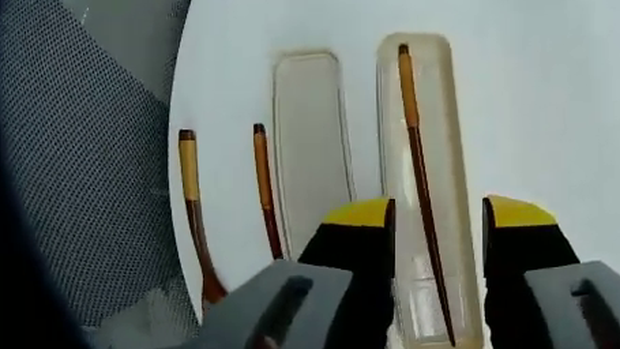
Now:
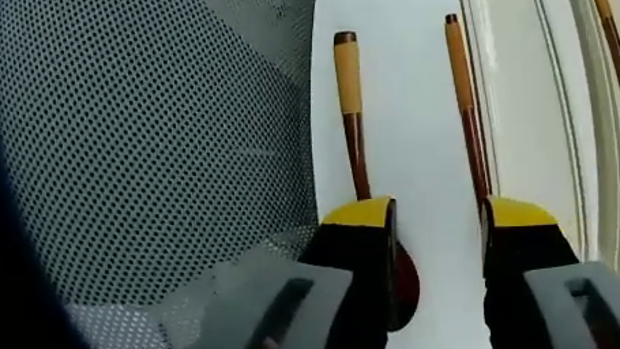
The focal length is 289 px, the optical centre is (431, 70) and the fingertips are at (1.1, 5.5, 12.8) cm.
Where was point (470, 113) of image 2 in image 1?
[270, 212]
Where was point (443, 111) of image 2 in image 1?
[251, 208]
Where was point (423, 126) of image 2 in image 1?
[241, 219]
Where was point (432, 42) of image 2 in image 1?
[248, 146]
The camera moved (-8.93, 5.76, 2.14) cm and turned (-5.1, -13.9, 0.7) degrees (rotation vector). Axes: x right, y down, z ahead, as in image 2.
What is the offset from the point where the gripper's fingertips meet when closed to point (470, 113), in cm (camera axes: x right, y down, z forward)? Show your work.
Same point in image 1: (270, 212)
Lens distortion: too large to triangulate
Estimated depth ≈ 16.4 cm
Right of the camera = (x - centre x) · depth / focal length = (470 - 431) · 16.4 / 289 = 2.2 cm
Down from the camera = (y - centre y) · depth / focal length = (113 - 70) · 16.4 / 289 = 2.4 cm
Offset = (right, down, depth) - fingertips = (2.2, 2.4, 16.4) - (1.1, 5.5, 12.8) = (1.1, -3.1, 3.6) cm
Would closing now pinch that exact spot? no
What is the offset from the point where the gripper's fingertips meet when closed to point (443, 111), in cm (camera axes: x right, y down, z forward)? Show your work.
Same point in image 1: (251, 208)
Lens distortion: too large to triangulate
Estimated depth ≈ 16.7 cm
Right of the camera = (x - centre x) · depth / focal length = (443 - 431) · 16.7 / 289 = 0.7 cm
Down from the camera = (y - centre y) · depth / focal length = (111 - 70) · 16.7 / 289 = 2.4 cm
Offset = (right, down, depth) - fingertips = (0.7, 2.4, 16.7) - (1.1, 5.5, 12.8) = (-0.4, -3.1, 3.9) cm
Would closing now pinch that exact spot? no
